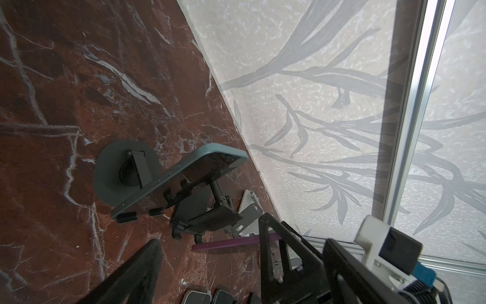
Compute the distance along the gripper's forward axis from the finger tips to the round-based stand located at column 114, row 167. About 125 millimeters, forward only.
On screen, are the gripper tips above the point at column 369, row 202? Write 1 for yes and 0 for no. 0.
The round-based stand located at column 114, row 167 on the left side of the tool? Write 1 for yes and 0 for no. 1
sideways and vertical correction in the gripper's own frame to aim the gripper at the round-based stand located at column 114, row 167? It's 159 millimeters to the left and 25 millimeters down in the gripper's frame.
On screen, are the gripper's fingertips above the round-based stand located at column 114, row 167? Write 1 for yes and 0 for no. 0.
